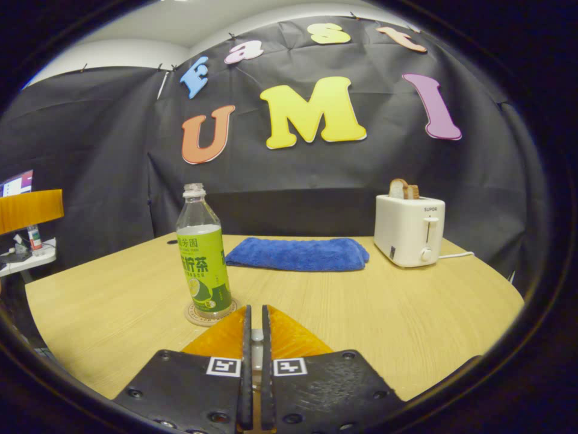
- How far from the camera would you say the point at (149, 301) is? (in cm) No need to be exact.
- 27 cm
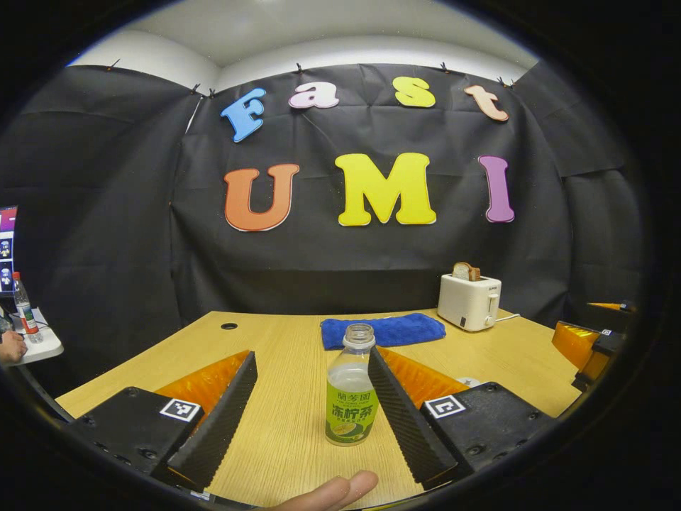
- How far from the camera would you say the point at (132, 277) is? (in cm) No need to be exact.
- 50 cm
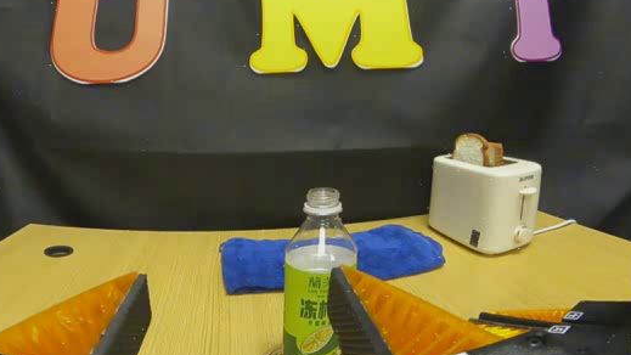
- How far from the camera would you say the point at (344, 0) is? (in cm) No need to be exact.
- 62 cm
